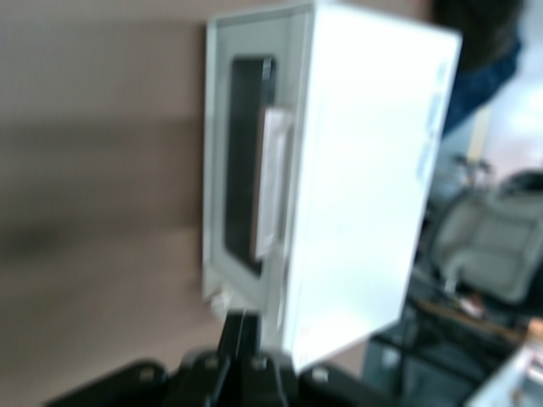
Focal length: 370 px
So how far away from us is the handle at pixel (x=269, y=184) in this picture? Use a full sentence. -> The range from the camera to the handle at pixel (x=269, y=184) is 31.2 cm.
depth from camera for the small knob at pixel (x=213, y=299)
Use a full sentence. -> The range from the camera to the small knob at pixel (x=213, y=299) is 45.5 cm.
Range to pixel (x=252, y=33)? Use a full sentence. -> The estimated depth of pixel (x=252, y=33) from the camera is 34.6 cm.
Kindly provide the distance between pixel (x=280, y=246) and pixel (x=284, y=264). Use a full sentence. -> The segment joining pixel (x=280, y=246) and pixel (x=284, y=264) has a length of 1.8 cm.
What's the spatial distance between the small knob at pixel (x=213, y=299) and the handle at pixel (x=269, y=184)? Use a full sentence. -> A straight line from the small knob at pixel (x=213, y=299) to the handle at pixel (x=269, y=184) would be 20.9 cm long.
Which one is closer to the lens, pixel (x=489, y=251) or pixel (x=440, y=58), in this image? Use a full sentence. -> Between pixel (x=489, y=251) and pixel (x=440, y=58), the one closer to the camera is pixel (x=440, y=58).
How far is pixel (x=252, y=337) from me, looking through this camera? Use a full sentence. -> The camera sees pixel (x=252, y=337) at a depth of 12.6 cm.
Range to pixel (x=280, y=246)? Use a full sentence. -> From the look of it, pixel (x=280, y=246) is 33.9 cm from the camera.
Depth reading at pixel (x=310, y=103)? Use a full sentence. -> From the lens, pixel (x=310, y=103) is about 29.2 cm away.
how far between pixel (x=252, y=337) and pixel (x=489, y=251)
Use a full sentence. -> The real-world distance between pixel (x=252, y=337) and pixel (x=489, y=251) is approximately 146.8 cm.
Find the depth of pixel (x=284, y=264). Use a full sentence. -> The camera sees pixel (x=284, y=264) at a depth of 34.1 cm.
